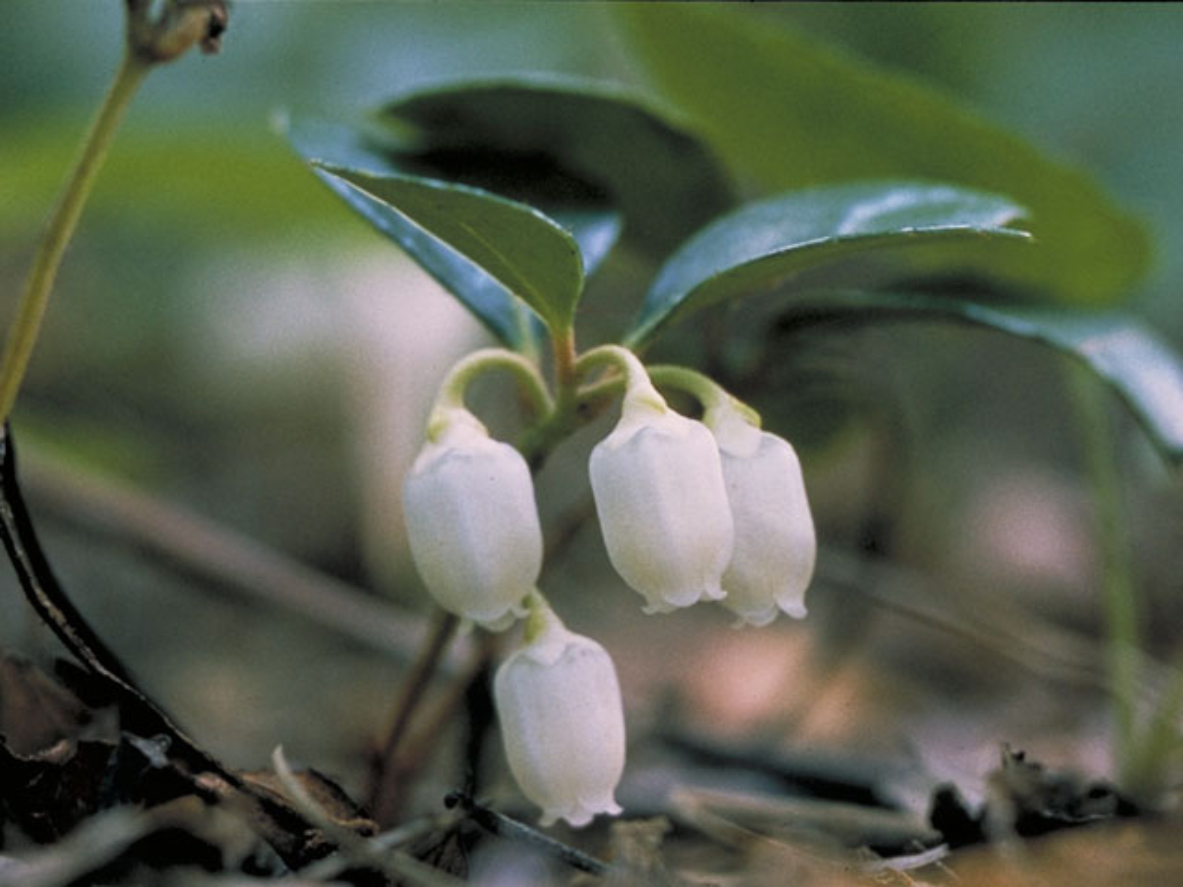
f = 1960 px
From the camera's viewpoint, the closer of the green stem @ (1109, 557) and the flower cluster @ (651, 542) is the flower cluster.
The estimated width of the flower cluster @ (651, 542) is 15 mm.
